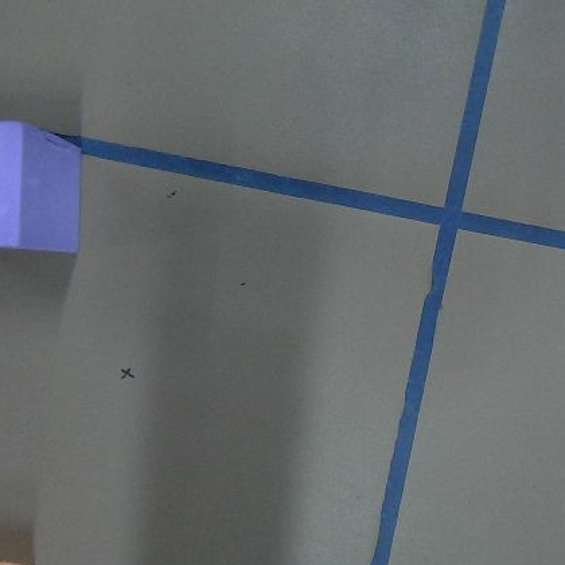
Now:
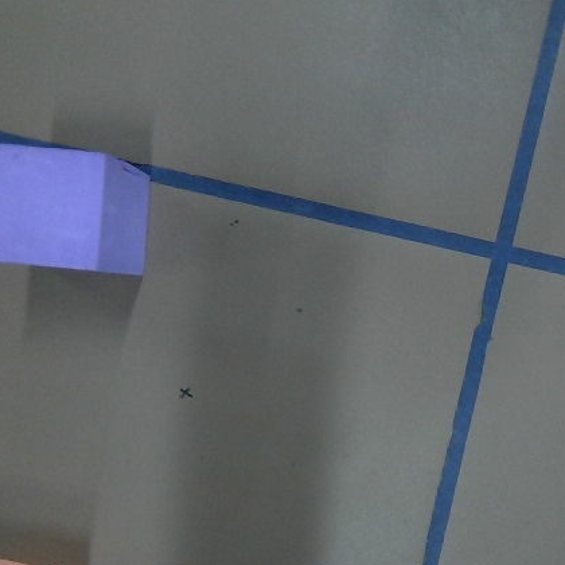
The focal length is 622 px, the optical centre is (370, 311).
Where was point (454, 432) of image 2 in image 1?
[406, 405]
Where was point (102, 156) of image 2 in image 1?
[20, 126]
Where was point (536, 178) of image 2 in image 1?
[483, 140]
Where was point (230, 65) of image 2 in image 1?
[161, 28]
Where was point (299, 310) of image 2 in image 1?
[242, 284]
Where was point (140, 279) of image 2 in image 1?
[75, 256]
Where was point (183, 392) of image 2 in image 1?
[125, 372]
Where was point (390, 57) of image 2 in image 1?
[329, 16]
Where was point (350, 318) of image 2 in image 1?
[296, 291]
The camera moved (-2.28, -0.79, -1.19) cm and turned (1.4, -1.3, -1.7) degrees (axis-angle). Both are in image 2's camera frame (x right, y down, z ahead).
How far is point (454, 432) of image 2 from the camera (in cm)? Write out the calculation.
Same point in image 1: (406, 405)
Lens distortion: small
Without the rotation = (406, 405) rotated by (-1.4, 1.3, 1.7) degrees = (417, 422)
Parallax in x = 417 - 454 = -37 px
Pixels from centre = 417 - 370 = 47 px
Depth = (focal length * move right - pixels from centre * move ahead) / parallax = (622 * (-2.28) - 47 * (-1.19)) / (-37) = (-1418.16 - (-55.93)) / (-37) = -1362.23 / (-37) = 36.8 cm
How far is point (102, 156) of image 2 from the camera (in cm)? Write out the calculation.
Same point in image 1: (20, 126)
Lens distortion: small
Without the rotation = (20, 126) rotated by (-1.4, 1.3, 1.7) degrees = (46, 135)
Parallax in x = 46 - 102 = -56 px
Pixels from centre = 46 - 370 = -324 px
Depth = (focal length * move right - pixels from centre * move ahead) / parallax = (622 * (-2.28) - (-324) * (-1.19)) / (-56) = (-1418.16 - 385.56) / (-56) = -1803.72 / (-56) = 32.2 cm
